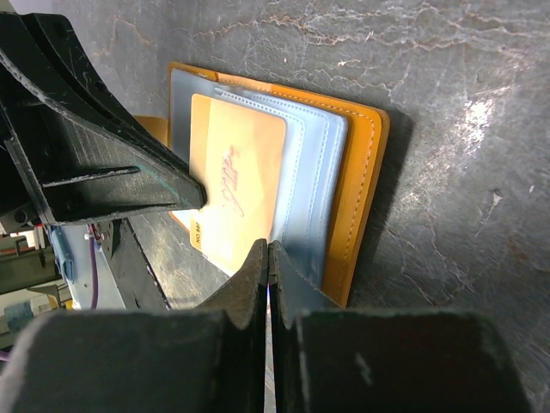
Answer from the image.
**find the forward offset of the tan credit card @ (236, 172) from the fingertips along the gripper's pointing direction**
Still 30 millimeters.

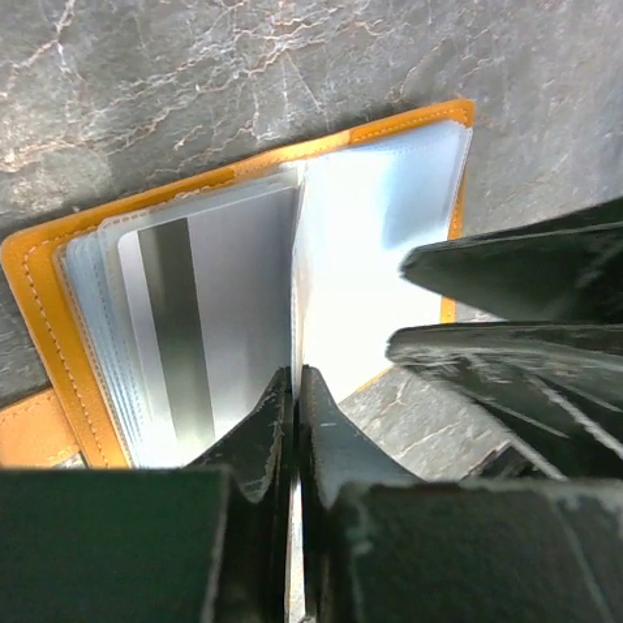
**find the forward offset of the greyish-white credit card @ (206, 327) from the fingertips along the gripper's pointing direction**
Still 11 millimeters.

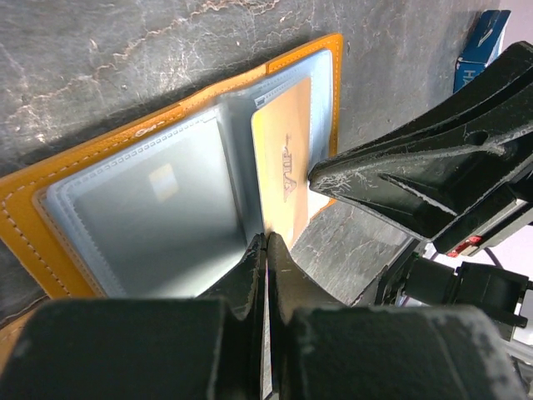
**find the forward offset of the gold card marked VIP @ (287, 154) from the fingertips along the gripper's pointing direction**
Still 28 millimeters.

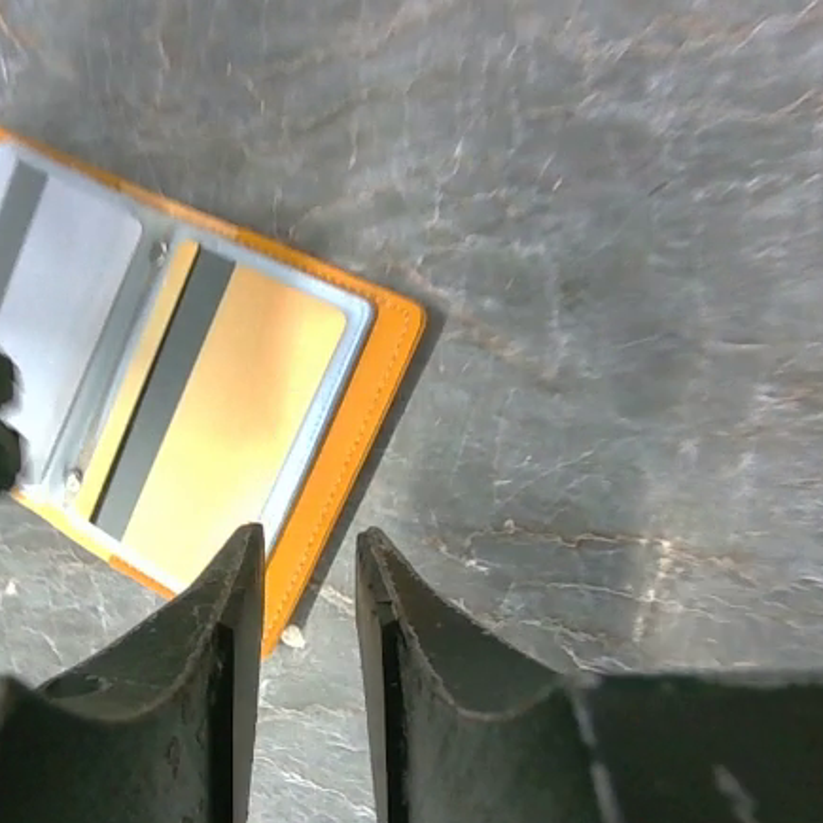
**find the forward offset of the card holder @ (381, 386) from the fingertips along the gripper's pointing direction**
Still 52 millimeters.

